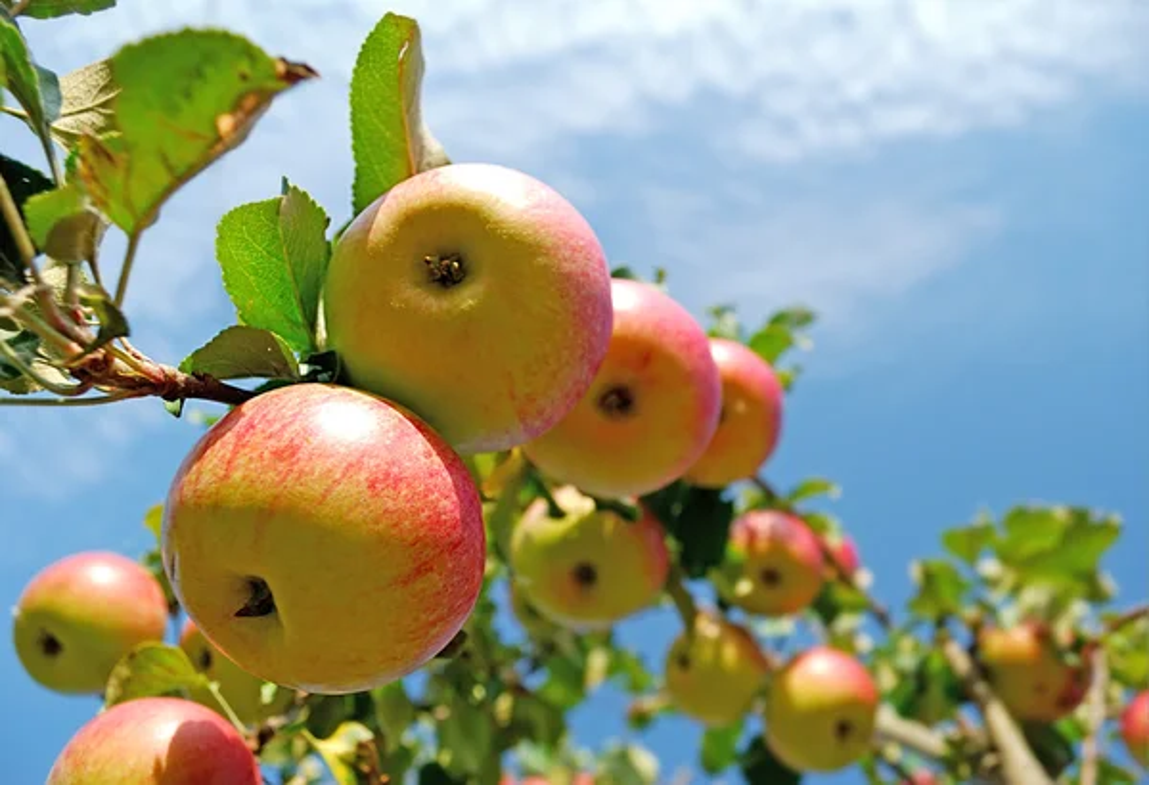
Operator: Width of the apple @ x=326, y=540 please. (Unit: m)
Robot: Maybe 0.075 m.
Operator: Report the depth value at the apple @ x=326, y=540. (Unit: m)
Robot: I'd estimate 0.348 m.
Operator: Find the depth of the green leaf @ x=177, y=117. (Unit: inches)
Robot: Close to 12.8 in.
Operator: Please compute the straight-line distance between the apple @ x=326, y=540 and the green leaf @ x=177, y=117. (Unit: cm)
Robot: Best guess: 9.9 cm.
